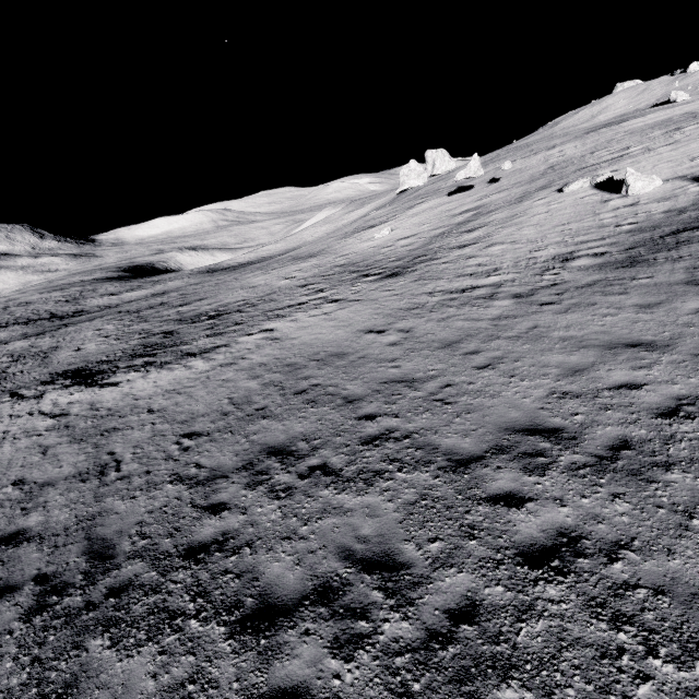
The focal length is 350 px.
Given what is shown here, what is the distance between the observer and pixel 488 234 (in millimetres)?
23969

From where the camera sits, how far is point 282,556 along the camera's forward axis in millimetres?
5973

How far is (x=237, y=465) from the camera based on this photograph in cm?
878

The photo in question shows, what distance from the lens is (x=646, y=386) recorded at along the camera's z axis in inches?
290

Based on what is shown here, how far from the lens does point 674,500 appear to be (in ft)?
16.6

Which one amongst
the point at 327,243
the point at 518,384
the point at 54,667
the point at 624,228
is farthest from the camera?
the point at 327,243

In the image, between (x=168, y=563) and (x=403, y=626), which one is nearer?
(x=403, y=626)

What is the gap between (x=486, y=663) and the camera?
3.95 meters

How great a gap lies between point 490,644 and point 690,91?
109m

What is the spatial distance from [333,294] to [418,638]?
20.6 meters

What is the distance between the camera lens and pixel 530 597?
4426 millimetres

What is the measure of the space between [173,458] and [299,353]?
22.0 feet

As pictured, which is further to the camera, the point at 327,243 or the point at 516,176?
the point at 327,243

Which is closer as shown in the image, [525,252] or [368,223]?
[525,252]

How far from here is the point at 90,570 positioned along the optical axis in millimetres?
6734

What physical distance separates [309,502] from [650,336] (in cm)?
932

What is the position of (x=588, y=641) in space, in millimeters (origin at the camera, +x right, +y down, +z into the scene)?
(2653, 3247, 3885)

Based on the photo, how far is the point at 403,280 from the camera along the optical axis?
21438mm

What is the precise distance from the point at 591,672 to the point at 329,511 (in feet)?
13.7

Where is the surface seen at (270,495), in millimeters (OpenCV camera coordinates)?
(-1695, 3121, 7480)

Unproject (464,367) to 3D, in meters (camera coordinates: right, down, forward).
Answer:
(3.39, 0.53, 10.29)

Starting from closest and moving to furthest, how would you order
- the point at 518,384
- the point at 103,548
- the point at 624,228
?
the point at 103,548 < the point at 518,384 < the point at 624,228

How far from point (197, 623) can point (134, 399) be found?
1222cm
